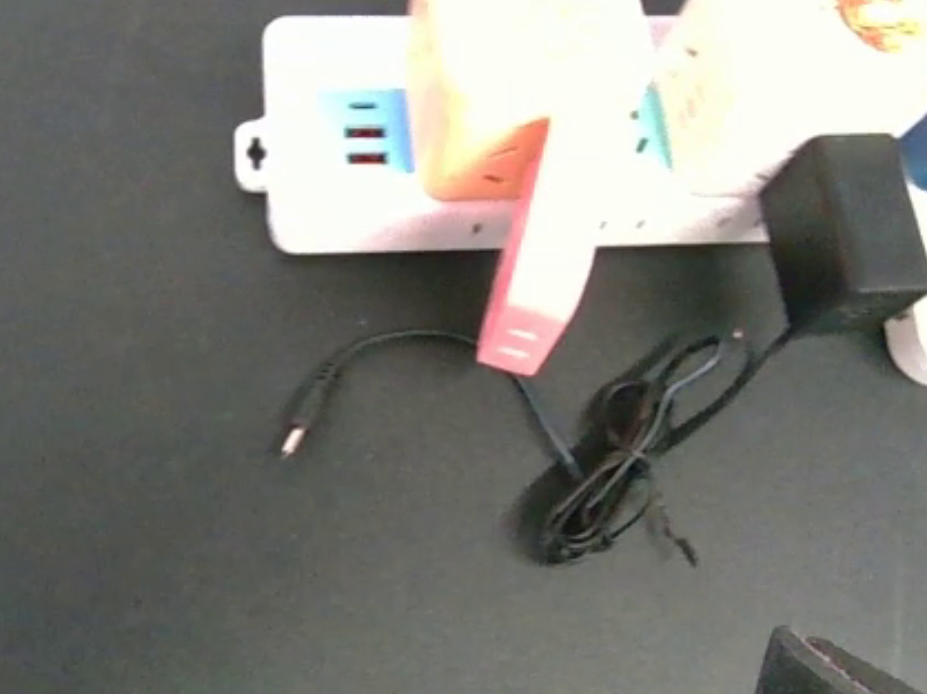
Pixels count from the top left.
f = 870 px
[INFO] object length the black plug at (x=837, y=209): 0.053 m
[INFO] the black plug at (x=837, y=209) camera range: 0.227 m
